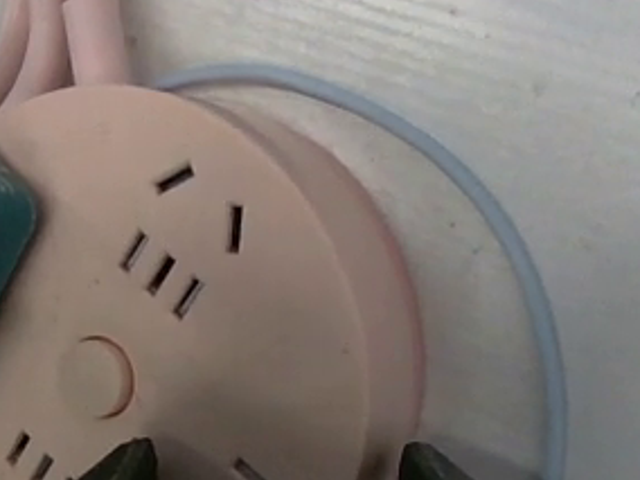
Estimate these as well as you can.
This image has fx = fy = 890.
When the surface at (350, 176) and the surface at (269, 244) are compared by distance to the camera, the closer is the surface at (269, 244).
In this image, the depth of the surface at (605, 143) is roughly 14.8 cm.
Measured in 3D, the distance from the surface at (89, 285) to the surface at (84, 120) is 2.8 cm.
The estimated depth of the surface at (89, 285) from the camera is 15.1 cm.
